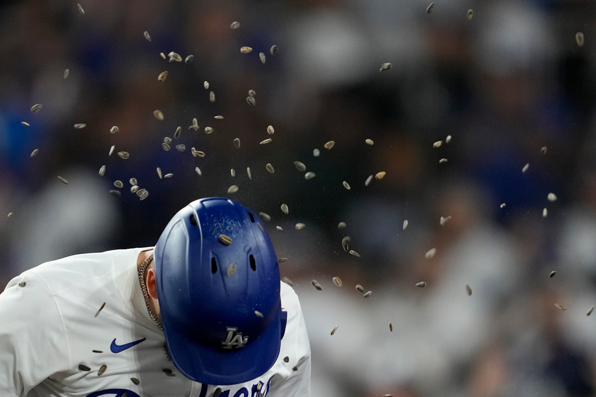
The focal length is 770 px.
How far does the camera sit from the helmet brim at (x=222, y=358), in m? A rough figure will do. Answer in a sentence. Seen from the camera, the helmet brim at (x=222, y=358) lies at a depth of 1.14m.
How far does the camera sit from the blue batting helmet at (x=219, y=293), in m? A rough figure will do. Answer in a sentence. Seen from the camera, the blue batting helmet at (x=219, y=293) lies at a depth of 1.10m.
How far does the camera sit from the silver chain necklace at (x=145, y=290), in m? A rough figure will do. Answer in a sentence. Seen from the camera, the silver chain necklace at (x=145, y=290) lies at a depth of 1.22m.
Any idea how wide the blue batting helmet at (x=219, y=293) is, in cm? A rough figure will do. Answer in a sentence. The real-world width of the blue batting helmet at (x=219, y=293) is close to 18cm.
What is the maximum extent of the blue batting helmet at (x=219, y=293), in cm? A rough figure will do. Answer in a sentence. The real-world length of the blue batting helmet at (x=219, y=293) comes to approximately 28cm.
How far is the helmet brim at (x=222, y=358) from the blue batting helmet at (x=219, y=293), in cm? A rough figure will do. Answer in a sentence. distance from the helmet brim at (x=222, y=358) to the blue batting helmet at (x=219, y=293) is roughly 11cm
